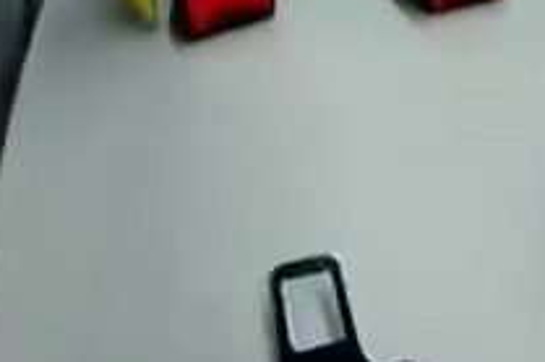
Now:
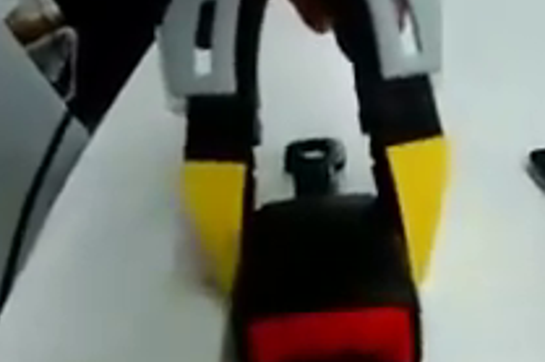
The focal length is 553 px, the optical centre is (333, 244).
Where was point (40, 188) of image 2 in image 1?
[23, 15]
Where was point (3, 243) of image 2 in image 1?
[8, 45]
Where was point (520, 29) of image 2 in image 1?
out of view
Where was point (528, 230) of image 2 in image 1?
out of view
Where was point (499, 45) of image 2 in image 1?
out of view
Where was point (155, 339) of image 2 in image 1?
[127, 41]
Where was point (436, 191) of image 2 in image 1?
out of view
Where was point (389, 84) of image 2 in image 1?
out of view
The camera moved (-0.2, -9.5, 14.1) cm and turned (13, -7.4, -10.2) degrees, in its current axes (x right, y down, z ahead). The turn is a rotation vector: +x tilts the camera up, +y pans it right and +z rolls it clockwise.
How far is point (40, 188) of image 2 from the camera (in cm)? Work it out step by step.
Same point in image 1: (23, 15)
Lens distortion: too large to triangulate
Estimated depth ≈ 26.9 cm
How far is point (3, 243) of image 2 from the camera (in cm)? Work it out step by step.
Same point in image 1: (8, 45)
Lens distortion: too large to triangulate
Estimated depth ≈ 23.4 cm
